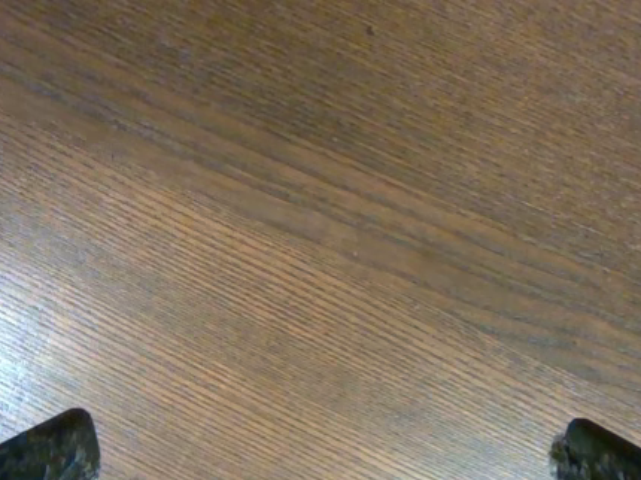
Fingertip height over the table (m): 0.076
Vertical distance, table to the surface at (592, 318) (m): 0.000
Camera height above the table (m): 0.169
